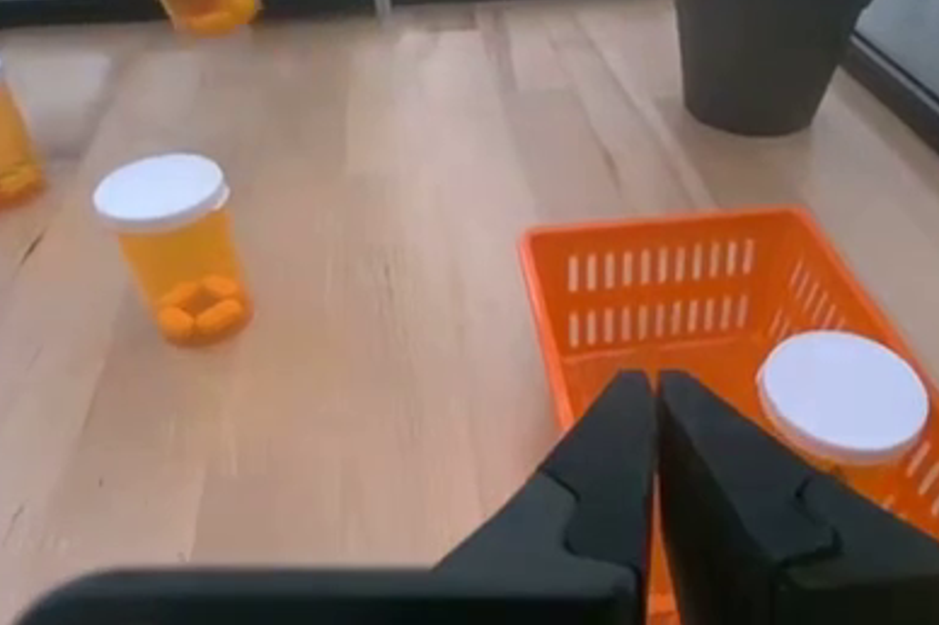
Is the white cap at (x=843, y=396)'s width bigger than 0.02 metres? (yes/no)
Yes
